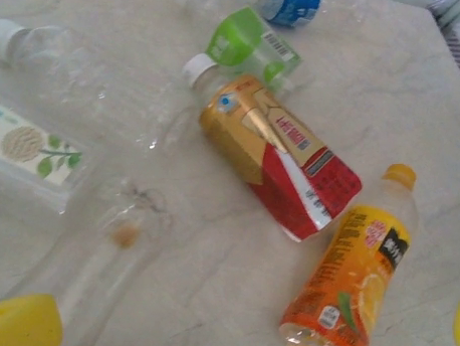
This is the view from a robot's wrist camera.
If you had to point to where the orange-label bottle located at column 350, row 276 is, would you point right or left of centre? Right.
Would shifting the green-label bottle located at column 245, row 41 to the left, in the camera's view, reduce its clearance from the orange-label bottle located at column 350, row 276? No.
After rotating the image 180 degrees, would the green-label bottle located at column 245, row 41 be shown higher than the orange-label bottle located at column 350, row 276? No.
